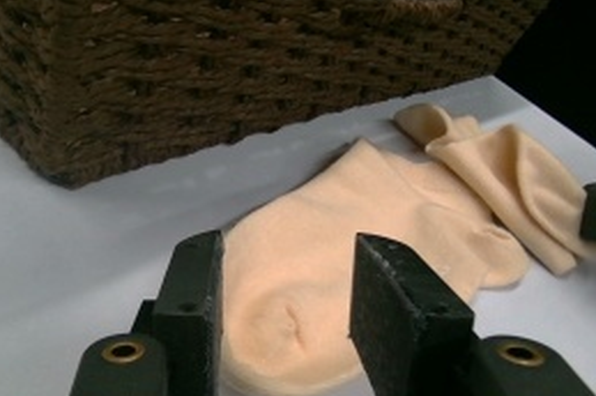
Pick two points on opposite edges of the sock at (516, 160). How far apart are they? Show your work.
True span: about 3.5 cm
Edges: (483, 196), (535, 141)
Span in the image = sqrt((535 - 483)^2 + (196 - 141)^2) = 76 px
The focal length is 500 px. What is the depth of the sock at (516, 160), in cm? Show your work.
Depth = focal length * true span / span in the image = 500 * 3.5 / 76 = 23.0 cm
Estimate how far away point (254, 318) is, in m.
0.156
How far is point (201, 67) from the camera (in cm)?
17.6
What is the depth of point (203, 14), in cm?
15.6
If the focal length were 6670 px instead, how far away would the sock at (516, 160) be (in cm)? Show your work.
Depth = focal length * true span / span in the image = 6670 * 3.5 / 76 = 307.2 cm
